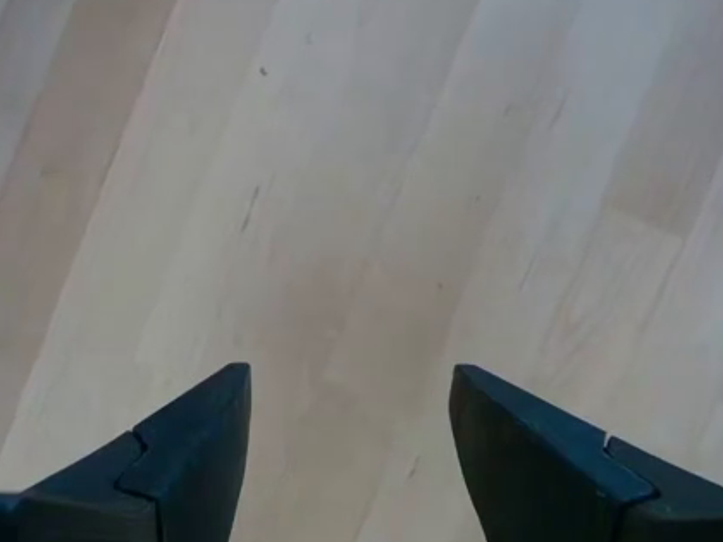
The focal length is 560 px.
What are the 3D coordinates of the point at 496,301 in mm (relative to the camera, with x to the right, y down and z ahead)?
(66, 16, 287)

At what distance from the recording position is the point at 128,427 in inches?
10.61

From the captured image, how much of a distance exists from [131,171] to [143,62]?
5.5 cm

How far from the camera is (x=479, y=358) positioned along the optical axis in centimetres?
28.6

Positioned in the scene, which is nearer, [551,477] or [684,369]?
[551,477]

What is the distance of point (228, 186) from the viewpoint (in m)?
0.275

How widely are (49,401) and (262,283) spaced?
0.413ft

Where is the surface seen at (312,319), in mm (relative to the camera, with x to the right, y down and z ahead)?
(-25, 24, 279)

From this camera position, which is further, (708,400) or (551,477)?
(708,400)

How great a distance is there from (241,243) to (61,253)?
93 mm

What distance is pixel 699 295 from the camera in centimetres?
29.7

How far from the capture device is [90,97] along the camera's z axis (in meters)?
0.269

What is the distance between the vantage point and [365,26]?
0.282 metres

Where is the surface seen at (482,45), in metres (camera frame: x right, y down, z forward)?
(0.059, -0.112, 0.288)

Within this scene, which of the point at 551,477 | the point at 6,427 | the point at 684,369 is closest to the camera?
the point at 551,477

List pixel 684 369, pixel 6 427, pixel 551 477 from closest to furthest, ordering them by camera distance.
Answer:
pixel 551 477, pixel 6 427, pixel 684 369

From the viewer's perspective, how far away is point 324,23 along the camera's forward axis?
28.0 cm

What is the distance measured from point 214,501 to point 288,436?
20.7 centimetres

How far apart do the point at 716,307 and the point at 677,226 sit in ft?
0.148

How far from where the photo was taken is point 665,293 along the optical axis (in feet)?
0.968

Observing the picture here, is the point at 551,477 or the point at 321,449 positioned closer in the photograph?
the point at 551,477

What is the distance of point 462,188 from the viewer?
11.26 inches

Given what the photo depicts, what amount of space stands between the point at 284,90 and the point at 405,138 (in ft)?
0.212
